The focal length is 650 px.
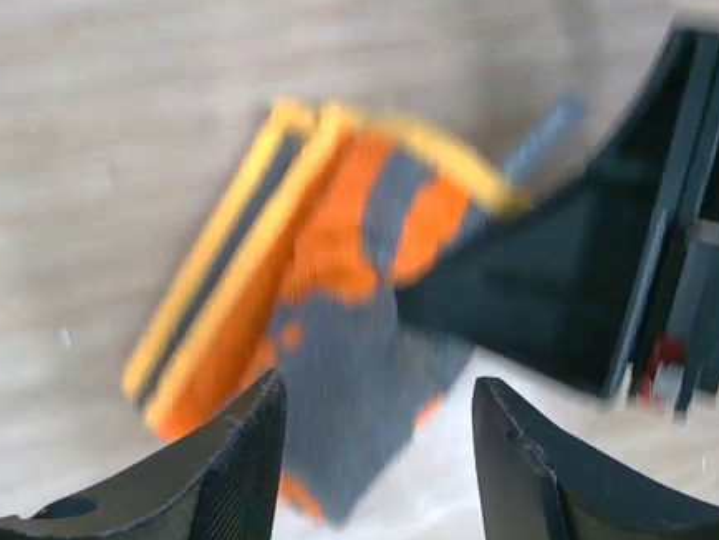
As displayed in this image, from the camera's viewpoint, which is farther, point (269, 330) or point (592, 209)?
point (269, 330)

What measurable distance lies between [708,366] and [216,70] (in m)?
0.182

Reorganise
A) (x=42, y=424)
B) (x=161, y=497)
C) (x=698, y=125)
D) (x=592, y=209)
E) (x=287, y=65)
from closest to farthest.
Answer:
(x=161, y=497) → (x=698, y=125) → (x=592, y=209) → (x=42, y=424) → (x=287, y=65)

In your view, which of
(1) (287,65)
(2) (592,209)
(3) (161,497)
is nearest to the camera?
(3) (161,497)

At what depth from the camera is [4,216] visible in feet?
0.711

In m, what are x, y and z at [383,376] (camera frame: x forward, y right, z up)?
(0.207, 0.008, -0.034)

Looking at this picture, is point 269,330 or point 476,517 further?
point 476,517

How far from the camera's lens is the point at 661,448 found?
0.265 meters

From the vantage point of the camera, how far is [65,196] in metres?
0.221

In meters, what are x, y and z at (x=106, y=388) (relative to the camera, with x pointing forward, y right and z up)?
(0.221, -0.084, -0.040)

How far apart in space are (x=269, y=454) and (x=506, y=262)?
0.324ft

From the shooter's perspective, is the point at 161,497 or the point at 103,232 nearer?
the point at 161,497

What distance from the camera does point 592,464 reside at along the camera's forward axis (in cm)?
8.8

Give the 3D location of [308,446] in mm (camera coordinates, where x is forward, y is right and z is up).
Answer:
(203, -16, -56)

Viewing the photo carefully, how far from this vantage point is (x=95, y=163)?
8.78 inches

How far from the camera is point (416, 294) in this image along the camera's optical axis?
0.203 metres

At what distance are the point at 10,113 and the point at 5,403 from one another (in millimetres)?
94

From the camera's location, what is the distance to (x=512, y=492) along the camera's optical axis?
9.7 cm

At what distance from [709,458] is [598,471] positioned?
0.746ft

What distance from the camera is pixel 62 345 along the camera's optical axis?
0.717 ft

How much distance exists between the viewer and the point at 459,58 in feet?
0.827

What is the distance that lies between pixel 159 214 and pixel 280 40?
75mm

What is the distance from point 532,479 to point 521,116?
0.198 meters
